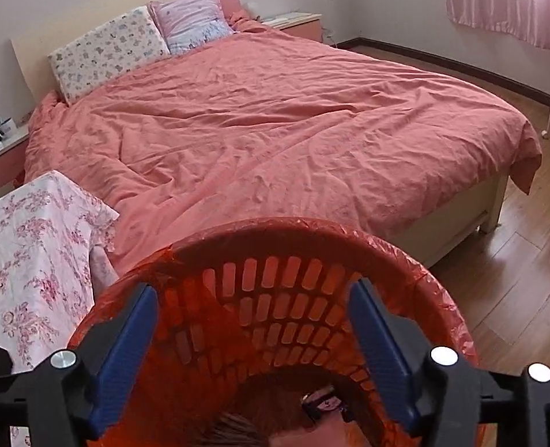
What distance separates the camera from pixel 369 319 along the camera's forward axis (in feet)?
0.33

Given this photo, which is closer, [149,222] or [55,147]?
[149,222]

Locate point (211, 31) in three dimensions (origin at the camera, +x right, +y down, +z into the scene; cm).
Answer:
(-36.4, -113.2, 186.2)

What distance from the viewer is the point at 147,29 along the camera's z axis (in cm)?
173.8

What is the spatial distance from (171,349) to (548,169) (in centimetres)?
165.8

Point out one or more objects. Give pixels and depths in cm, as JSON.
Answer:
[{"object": "salmon cover", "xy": [284, 127], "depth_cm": 93.4}]

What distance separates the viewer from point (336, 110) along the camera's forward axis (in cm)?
95.9

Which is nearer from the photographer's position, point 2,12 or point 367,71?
point 367,71

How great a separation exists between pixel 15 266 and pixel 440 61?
105.05 inches

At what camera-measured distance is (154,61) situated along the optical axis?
1.77 m

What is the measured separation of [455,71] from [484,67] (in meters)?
0.25

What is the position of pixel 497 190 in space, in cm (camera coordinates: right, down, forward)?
(72.6, -9.2, 99.5)

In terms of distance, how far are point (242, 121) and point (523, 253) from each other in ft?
3.38

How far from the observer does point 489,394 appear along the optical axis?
6.8cm

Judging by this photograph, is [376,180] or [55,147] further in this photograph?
[55,147]

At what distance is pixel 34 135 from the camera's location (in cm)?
138.3

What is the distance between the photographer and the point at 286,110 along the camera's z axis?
1.00 metres

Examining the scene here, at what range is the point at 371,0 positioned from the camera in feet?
7.76
